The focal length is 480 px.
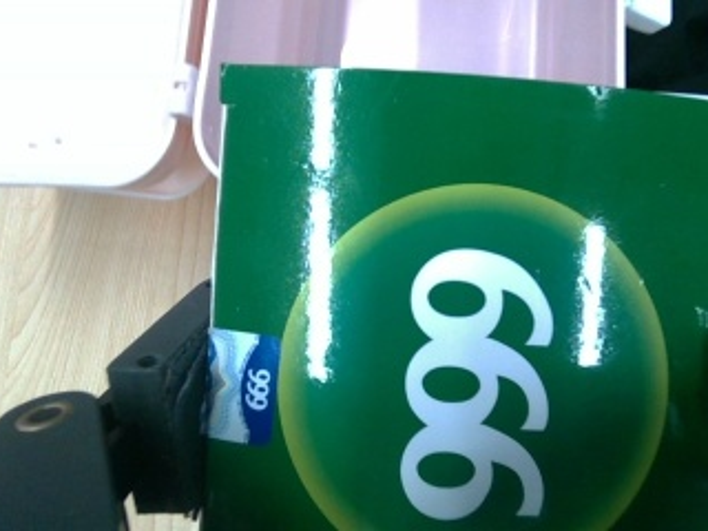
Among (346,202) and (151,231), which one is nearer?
(346,202)

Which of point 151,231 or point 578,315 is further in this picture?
point 151,231

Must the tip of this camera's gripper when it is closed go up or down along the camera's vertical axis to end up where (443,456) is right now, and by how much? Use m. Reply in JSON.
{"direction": "down", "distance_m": 0.021}

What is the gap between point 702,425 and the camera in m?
0.067

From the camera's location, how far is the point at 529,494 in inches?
2.70

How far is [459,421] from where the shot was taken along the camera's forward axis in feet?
0.228

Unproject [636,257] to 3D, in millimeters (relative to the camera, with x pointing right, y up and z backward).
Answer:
(42, 1, -67)

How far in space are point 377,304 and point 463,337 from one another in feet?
0.045

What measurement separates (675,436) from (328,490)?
0.052 metres

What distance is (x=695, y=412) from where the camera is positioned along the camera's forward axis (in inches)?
2.62

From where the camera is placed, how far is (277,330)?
0.238ft

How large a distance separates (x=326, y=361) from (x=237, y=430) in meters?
0.017

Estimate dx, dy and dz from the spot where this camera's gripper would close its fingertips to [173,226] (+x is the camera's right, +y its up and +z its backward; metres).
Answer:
(-0.135, 0.032, -0.208)

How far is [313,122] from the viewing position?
7.2cm

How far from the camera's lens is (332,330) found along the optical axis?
7.2 cm

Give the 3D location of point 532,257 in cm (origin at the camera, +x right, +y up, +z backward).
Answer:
(2.6, 0.1, -6.8)

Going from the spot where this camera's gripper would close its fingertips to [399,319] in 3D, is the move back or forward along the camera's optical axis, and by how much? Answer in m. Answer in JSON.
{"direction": "back", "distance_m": 0.042}

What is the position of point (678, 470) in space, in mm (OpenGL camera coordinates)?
(48, -31, -67)

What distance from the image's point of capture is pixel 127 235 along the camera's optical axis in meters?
0.324

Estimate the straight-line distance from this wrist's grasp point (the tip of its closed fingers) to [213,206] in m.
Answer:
0.238

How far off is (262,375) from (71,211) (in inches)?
12.30

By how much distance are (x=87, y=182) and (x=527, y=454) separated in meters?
0.193

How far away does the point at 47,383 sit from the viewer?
1.054ft
